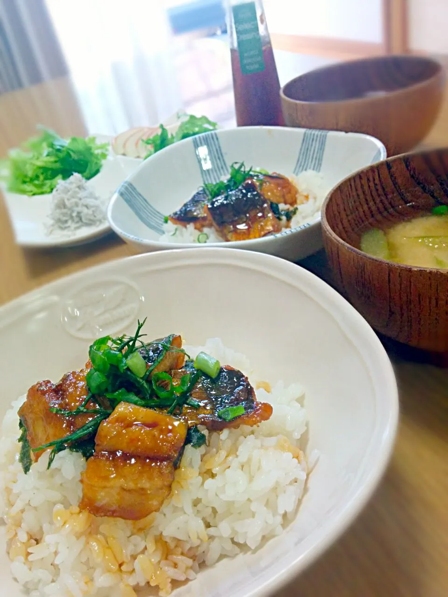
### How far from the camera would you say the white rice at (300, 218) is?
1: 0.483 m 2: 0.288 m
1

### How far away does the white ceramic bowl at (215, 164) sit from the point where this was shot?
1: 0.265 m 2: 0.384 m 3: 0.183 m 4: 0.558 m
4

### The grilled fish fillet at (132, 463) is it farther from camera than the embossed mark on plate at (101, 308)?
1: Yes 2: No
2

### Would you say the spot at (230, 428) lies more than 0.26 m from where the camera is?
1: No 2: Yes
2

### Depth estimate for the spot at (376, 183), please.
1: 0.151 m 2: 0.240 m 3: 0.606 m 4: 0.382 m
4

